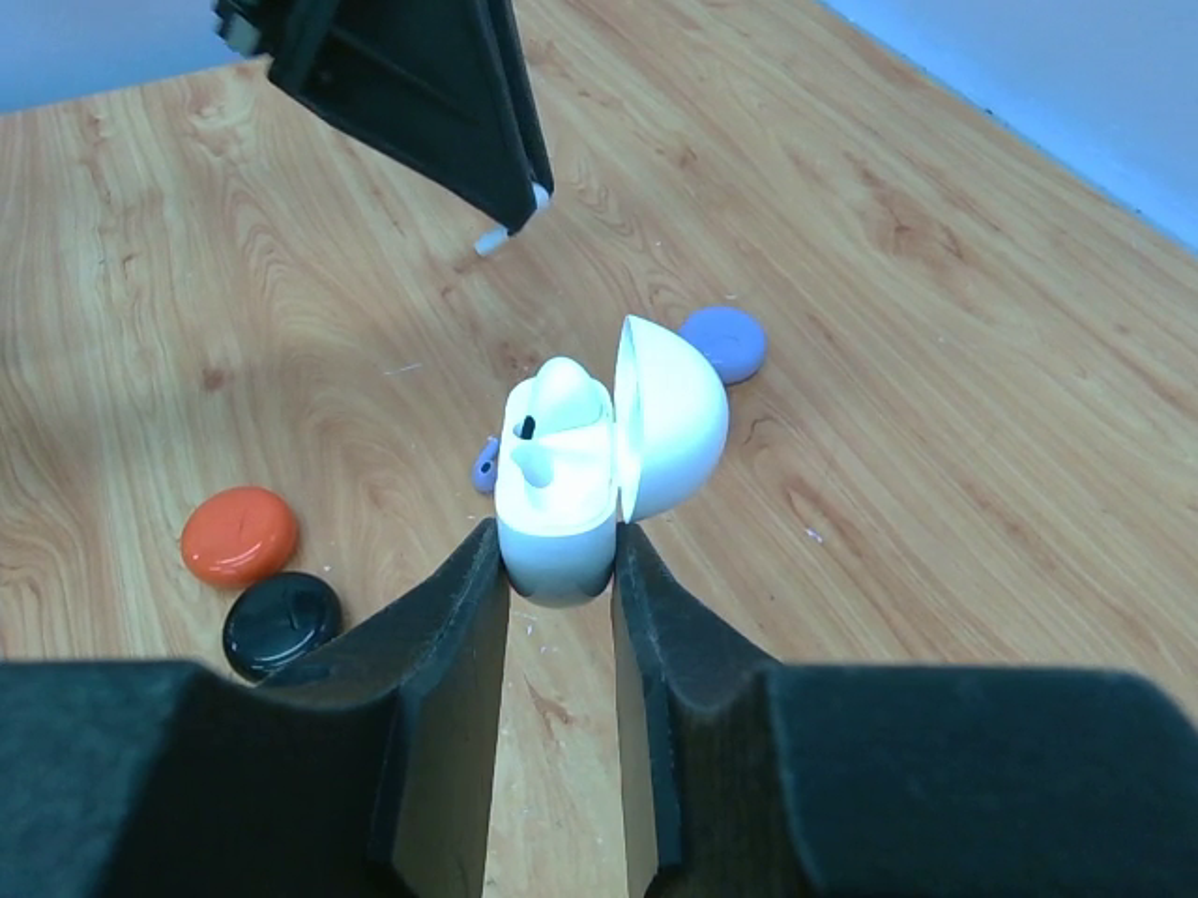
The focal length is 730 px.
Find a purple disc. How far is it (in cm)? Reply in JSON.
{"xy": [730, 337], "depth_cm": 39.9}
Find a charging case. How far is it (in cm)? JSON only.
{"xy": [601, 459], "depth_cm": 12.5}
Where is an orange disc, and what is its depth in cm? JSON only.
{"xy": [238, 541], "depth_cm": 32.3}
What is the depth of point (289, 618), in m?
0.302
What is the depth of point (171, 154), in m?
0.526
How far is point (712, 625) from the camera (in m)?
0.092
